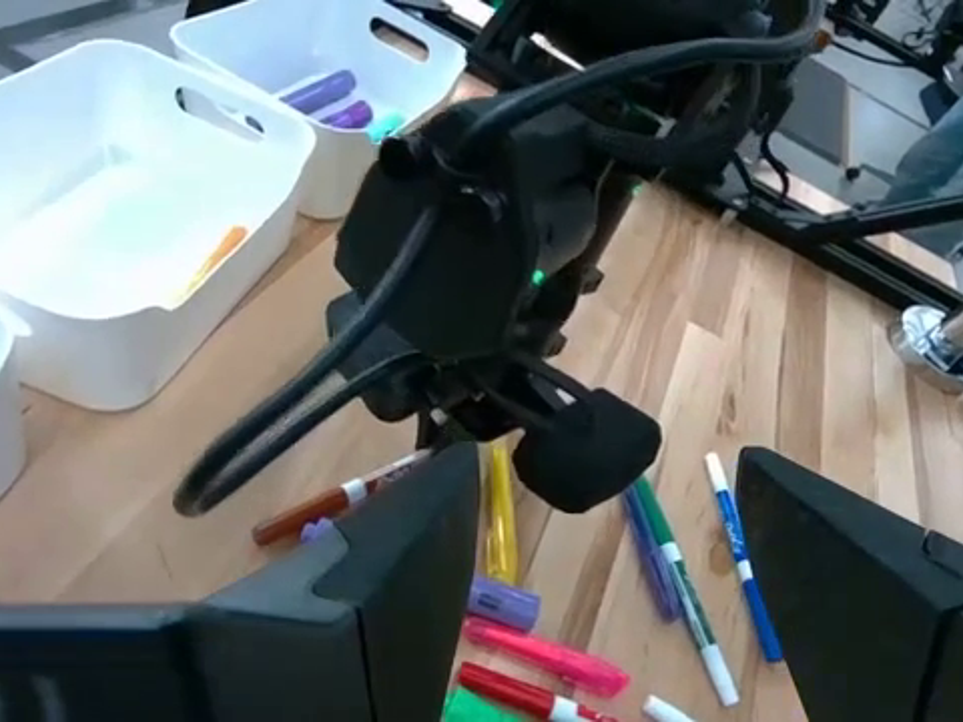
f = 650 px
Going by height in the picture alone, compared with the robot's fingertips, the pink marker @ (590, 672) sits lower.
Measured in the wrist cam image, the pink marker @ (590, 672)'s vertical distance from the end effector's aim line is 20 centimeters down.
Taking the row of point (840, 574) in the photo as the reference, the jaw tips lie above it.
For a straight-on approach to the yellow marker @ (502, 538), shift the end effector 4 centimeters left and 15 centimeters down.
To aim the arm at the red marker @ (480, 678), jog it 5 centimeters left and 18 centimeters down.
